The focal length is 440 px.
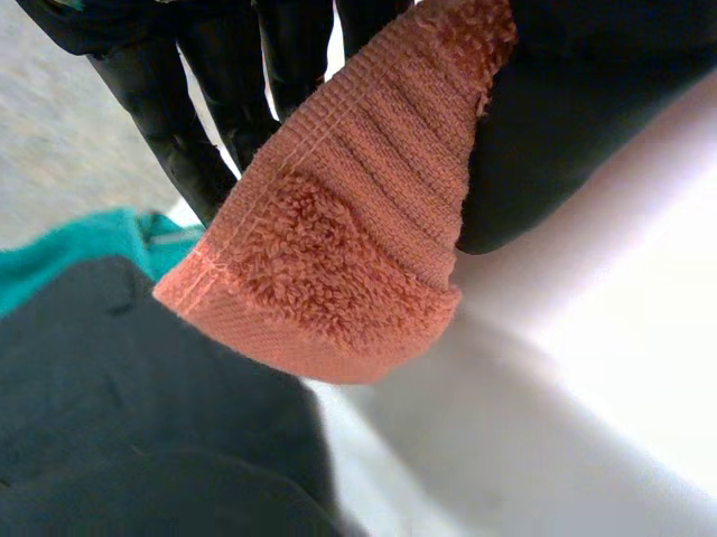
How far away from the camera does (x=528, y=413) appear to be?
183mm

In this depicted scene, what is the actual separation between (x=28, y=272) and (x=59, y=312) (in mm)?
106

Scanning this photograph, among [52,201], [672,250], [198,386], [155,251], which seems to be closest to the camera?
[672,250]

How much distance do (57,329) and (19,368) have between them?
0.085 feet

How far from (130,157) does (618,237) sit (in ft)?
1.957

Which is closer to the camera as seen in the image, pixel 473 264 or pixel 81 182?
pixel 473 264

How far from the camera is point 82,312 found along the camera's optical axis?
0.801 ft

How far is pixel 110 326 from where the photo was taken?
0.771 feet

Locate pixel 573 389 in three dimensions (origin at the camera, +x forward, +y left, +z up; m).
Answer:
(0.178, -0.087, -0.048)

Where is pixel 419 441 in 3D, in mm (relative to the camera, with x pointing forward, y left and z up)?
(204, -28, -79)

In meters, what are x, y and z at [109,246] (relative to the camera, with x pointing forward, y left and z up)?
(0.315, 0.180, 0.018)

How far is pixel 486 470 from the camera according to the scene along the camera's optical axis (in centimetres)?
17.9

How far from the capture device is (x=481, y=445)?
0.186 metres

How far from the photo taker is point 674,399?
0.155 meters

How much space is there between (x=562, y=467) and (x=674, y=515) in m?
0.035

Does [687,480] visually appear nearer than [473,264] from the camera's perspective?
Yes

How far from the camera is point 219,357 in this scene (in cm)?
23.1

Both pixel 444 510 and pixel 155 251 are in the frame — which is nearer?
pixel 444 510

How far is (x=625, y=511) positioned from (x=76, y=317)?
10.68 inches

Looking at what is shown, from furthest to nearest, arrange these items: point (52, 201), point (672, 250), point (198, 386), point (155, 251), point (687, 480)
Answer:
point (52, 201) → point (155, 251) → point (198, 386) → point (672, 250) → point (687, 480)

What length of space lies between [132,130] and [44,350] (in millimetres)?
437

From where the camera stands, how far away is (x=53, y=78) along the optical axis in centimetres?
51.6

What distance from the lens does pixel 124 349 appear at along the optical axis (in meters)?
0.226
